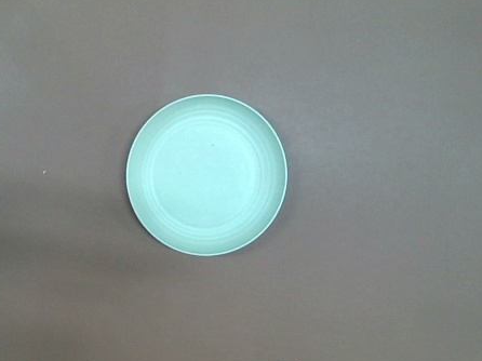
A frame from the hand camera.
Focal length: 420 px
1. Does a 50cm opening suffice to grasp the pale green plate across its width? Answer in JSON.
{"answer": true}
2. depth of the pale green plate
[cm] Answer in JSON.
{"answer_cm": 60.2}
